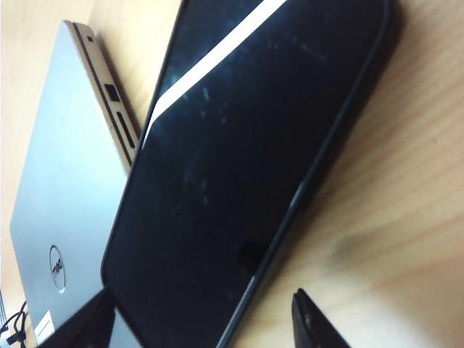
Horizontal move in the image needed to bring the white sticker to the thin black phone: right.
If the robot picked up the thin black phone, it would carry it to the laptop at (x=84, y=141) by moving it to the left in the frame.
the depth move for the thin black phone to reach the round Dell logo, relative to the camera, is farther
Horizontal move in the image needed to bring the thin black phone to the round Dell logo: left.
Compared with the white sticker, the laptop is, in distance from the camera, closer.
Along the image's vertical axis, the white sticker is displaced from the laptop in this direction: down.
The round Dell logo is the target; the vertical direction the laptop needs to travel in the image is down.
